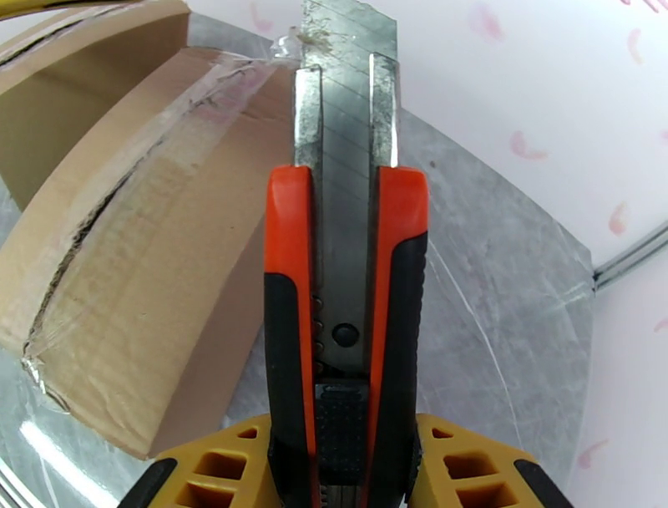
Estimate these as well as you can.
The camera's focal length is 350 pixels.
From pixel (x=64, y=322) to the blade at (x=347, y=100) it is 12.8 cm.
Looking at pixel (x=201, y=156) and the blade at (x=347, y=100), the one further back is pixel (x=201, y=156).
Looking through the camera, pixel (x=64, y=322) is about 10.0 cm away.
